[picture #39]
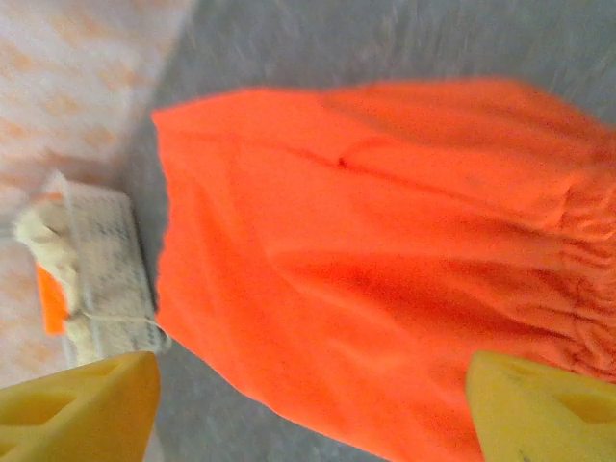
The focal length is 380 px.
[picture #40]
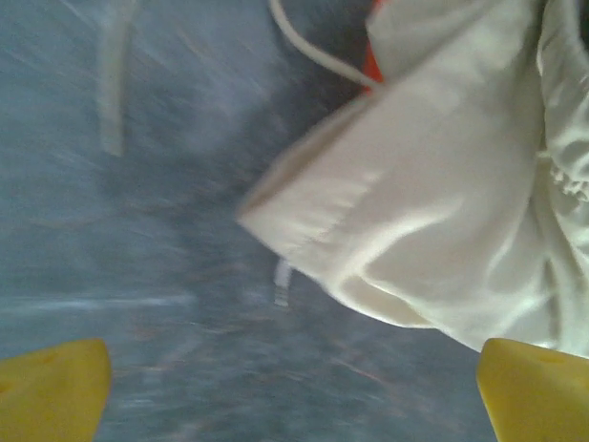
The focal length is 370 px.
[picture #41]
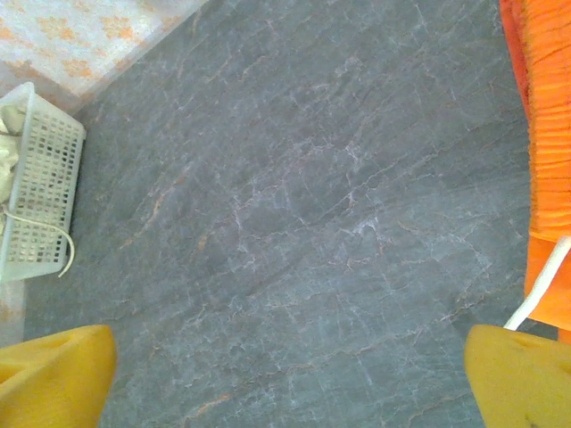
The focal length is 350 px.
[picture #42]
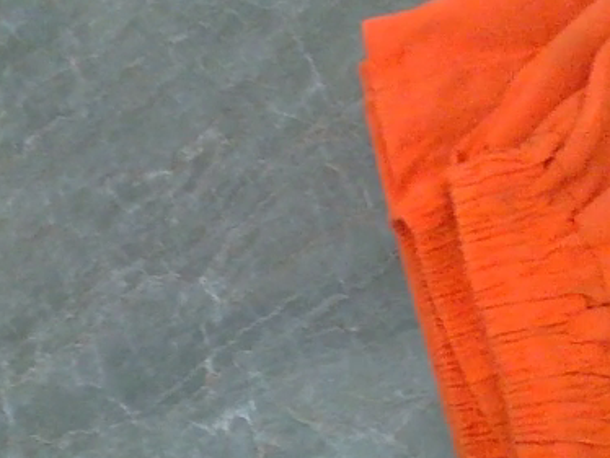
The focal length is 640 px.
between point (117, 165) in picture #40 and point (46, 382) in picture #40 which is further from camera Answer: Looks like point (117, 165) in picture #40.
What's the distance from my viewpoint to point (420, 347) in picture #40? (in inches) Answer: Maybe 11.1 inches.
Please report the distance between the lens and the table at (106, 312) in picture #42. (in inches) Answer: The table at (106, 312) in picture #42 sits about 13.7 inches away.
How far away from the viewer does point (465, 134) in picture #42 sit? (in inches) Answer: 11.7 inches or so.
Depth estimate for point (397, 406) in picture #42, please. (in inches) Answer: Estimated at 10.9 inches.
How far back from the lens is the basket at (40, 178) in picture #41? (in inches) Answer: Estimated at 22.4 inches.
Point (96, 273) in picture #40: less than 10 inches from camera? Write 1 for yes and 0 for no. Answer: 1
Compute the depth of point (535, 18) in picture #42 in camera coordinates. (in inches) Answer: 11.7 inches or so.
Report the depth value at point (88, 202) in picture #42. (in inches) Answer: Point (88, 202) in picture #42 sits about 15.0 inches away.
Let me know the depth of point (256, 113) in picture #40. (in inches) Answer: 7.8 inches.
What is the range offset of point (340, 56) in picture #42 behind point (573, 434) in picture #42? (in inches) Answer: Just about 5.8 inches.
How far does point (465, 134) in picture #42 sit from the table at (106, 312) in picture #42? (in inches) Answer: About 8.2 inches, straight-line.
